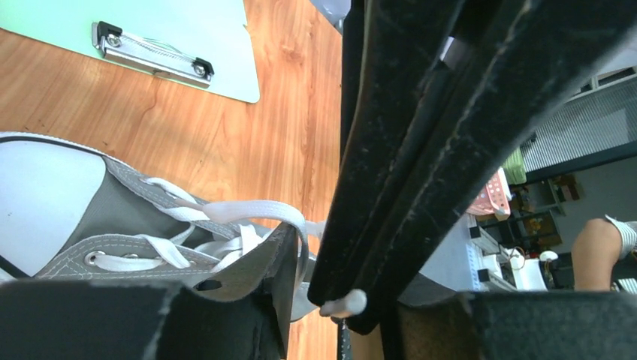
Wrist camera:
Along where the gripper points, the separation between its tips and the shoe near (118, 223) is 0.013 meters.
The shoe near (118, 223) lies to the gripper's left.
